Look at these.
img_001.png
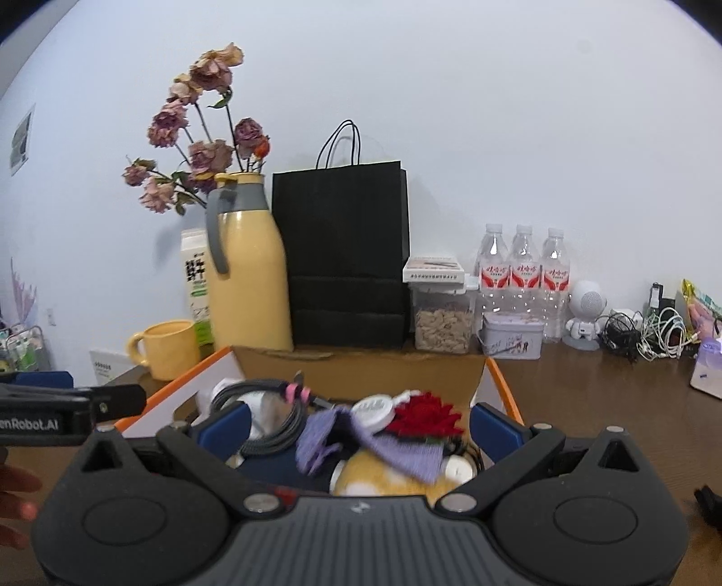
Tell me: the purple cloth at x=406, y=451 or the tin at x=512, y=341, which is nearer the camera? the purple cloth
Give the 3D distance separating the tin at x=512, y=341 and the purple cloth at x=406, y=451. 37.9 cm
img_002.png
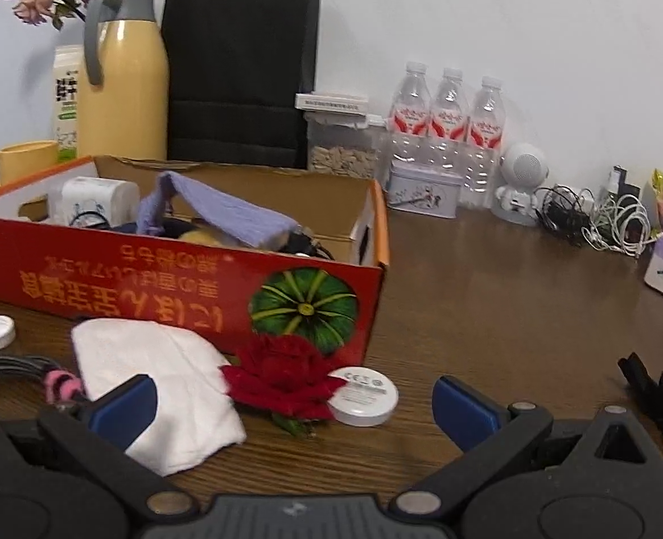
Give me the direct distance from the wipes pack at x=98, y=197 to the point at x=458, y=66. 59.1 cm
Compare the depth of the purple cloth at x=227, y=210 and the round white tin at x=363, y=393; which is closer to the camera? the round white tin
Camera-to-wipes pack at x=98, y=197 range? 32.4 cm
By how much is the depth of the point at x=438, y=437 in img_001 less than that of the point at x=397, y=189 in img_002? 35.8 cm
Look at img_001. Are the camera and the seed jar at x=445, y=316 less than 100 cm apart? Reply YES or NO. YES
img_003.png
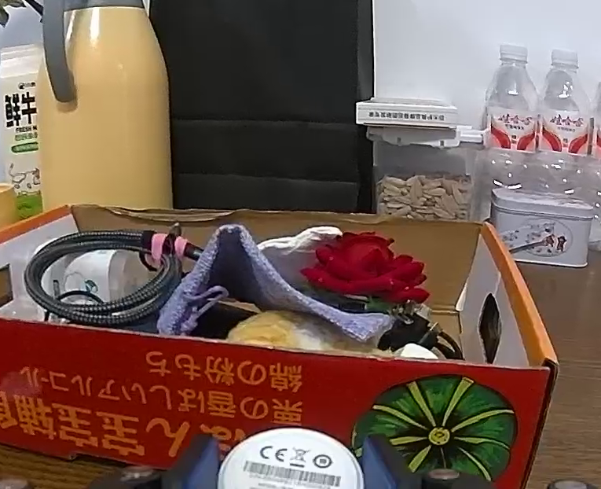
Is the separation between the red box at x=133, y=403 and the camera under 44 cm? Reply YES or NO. YES
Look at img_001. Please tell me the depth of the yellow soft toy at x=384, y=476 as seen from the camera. 20.4 cm
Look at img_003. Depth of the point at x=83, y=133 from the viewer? 51.8 cm
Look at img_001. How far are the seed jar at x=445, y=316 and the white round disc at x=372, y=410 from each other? 33.3 cm
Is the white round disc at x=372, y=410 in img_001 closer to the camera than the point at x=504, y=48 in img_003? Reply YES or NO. YES
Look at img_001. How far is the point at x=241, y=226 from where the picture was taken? 47.0 cm
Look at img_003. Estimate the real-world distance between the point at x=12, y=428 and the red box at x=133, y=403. 7.3 cm
